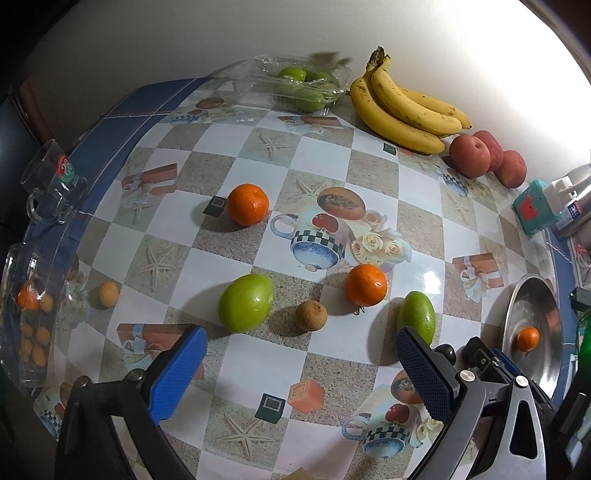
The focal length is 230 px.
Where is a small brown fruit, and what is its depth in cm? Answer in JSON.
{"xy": [310, 312], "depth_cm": 16.9}
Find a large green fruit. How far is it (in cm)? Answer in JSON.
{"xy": [245, 304], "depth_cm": 15.6}
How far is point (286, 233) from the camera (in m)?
0.22
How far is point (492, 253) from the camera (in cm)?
22.9
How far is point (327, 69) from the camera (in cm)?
29.6
